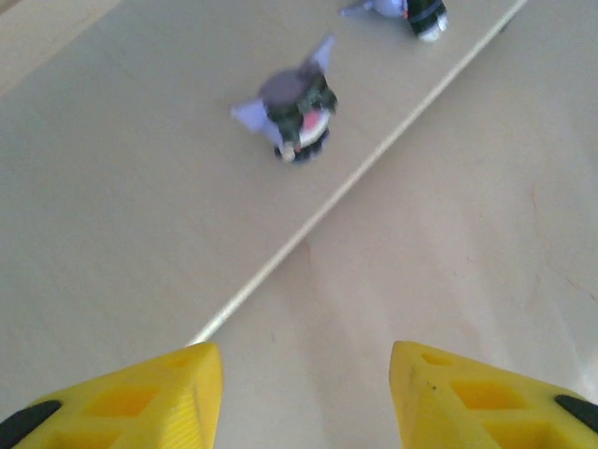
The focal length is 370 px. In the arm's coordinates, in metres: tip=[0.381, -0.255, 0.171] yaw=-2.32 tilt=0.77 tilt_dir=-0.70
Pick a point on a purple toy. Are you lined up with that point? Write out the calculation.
Purple toy: at (293, 107)
Where the gripper would land if lowered vertically: (317, 352)
Gap right in the picture ~ -0.005 m
Gap up in the picture ~ 0.099 m
Picture right, in the arm's axes = (cos(yaw), sin(yaw)) = (cos(-2.32), sin(-2.32)) = (-0.681, -0.732)
Picture up, in the arm's axes = (-sin(yaw), cos(yaw)) = (0.732, -0.681)
Move = gap right * picture right + gap up * picture up = -0.005 * (-0.681, -0.732) + 0.099 * (0.732, -0.681) = (0.076, -0.064) m
Target = tip + move = (0.381, -0.255) + (0.076, -0.064) = (0.457, -0.319) m
Distance to move = sqrt(0.076**2 + (-0.064)**2) = 0.099 m
Lined up (within 0.02 m)? 0.099 >= 0.02, so no
